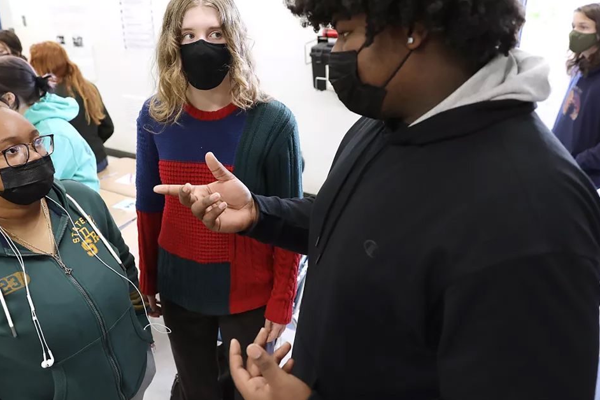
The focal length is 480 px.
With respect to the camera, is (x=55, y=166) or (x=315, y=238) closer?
(x=315, y=238)

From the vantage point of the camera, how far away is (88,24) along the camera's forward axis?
14.8 feet

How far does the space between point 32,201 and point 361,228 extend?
0.96m

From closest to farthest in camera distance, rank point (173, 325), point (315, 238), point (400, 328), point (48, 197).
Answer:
point (400, 328) → point (315, 238) → point (48, 197) → point (173, 325)

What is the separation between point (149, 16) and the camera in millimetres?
4112

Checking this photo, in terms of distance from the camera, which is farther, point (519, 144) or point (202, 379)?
point (202, 379)

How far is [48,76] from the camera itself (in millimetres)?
2247

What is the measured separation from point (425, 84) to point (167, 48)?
3.16 feet

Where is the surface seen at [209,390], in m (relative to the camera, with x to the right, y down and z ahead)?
(-0.34, 0.72, 1.78)

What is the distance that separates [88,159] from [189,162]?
38.0 inches

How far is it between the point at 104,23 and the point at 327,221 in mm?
4331

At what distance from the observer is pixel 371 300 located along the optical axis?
0.75 m

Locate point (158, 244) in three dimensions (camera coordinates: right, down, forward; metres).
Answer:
(-0.50, 0.16, 1.66)

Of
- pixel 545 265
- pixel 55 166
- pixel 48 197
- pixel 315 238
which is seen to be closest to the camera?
pixel 545 265

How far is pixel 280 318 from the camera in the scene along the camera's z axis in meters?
1.57

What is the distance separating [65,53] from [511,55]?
116 inches

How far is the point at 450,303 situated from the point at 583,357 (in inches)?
6.7

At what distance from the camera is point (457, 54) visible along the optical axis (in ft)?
2.28

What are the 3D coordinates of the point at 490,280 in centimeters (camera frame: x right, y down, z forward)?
(23, 10, 60)

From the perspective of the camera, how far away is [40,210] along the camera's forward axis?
52.6 inches

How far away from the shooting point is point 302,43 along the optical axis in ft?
11.8

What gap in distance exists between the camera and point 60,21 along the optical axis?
15.3 ft

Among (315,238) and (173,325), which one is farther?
(173,325)
